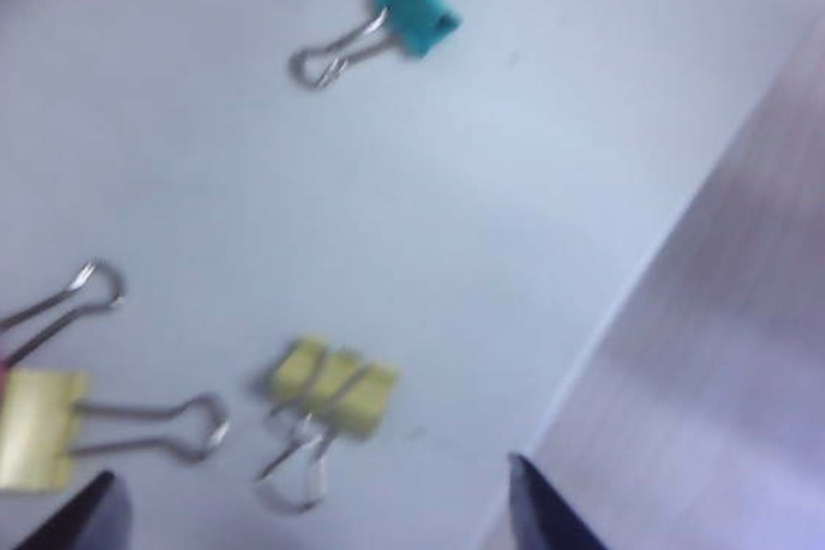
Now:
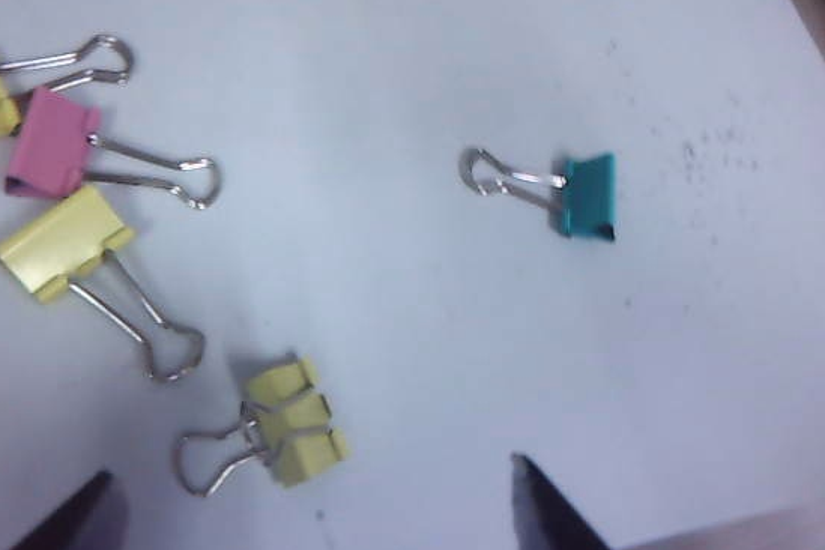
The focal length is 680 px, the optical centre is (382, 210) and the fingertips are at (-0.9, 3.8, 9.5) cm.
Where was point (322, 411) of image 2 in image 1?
[348, 362]
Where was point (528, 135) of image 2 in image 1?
[324, 3]
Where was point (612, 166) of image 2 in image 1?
out of view
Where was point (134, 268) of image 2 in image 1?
[108, 397]
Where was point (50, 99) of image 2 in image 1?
out of view
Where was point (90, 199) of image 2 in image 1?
[25, 378]
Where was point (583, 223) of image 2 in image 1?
[426, 31]
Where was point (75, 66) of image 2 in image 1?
out of view
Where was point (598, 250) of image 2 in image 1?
[457, 43]
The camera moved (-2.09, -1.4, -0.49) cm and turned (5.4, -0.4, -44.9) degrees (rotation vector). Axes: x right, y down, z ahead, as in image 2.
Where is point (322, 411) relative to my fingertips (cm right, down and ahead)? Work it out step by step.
In image 1: (348, 362)
Lens distortion: small
Without the rotation = (348, 362) rotated by (-5.4, 0.4, 44.9) degrees = (228, 356)
Shift in x = 228 - 322 = -94 px
Pixels from centre = 228 - 382 = -154 px
Depth = (focal length × move right - pixels from centre × move ahead) / shift = (680 × (-2.09) - (-154) × (-0.49)) / (-94) = (-1421.2 - 75.46) / (-94) = -1496.66 / (-94) = 15.9 cm
Right of the camera = (x - centre x) × depth / focal length = (322 - 382) × 15.9 / 680 = -1.4 cm
Down from the camera = (y - centre y) × depth / focal length = (411 - 210) × 15.9 / 680 = 4.7 cm
From the fingertips = (right, down, depth) - fingertips = (-1.4, 4.7, 15.9) - (-0.9, 3.8, 9.5) = (-0.5, 0.9, 6.4) cm
Would closing now pinch that exact spot? no
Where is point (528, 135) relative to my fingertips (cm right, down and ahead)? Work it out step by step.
In image 1: (324, 3)
Lens distortion: small
Without the rotation = (324, 3) rotated by (-5.4, 0.4, 44.9) degrees = (465, 86)
Shift in x = 465 - 528 = -63 px
Pixels from centre = 465 - 382 = 83 px
Depth = (focal length × move right - pixels from centre × move ahead) / shift = (680 × (-2.09) - 83 × (-0.49)) / (-63) = (-1421.2 - (-40.67)) / (-63) = -1380.53 / (-63) = 21.9 cm
Right of the camera = (x - centre x) × depth / focal length = (528 - 382) × 21.9 / 680 = 4.7 cm
Down from the camera = (y - centre y) × depth / focal length = (135 - 210) × 21.9 / 680 = -2.4 cm
From the fingertips = (right, down, depth) - fingertips = (4.7, -2.4, 21.9) - (-0.9, 3.8, 9.5) = (5.6, -6.2, 12.4) cm
Would closing now pinch that exact spot? no
